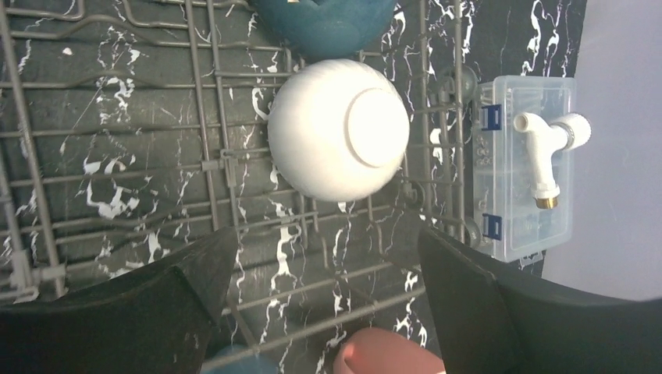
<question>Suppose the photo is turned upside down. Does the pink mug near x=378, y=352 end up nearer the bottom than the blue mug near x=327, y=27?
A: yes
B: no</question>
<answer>B</answer>
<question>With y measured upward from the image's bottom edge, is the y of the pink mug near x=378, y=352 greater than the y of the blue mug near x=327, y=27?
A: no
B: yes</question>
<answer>A</answer>
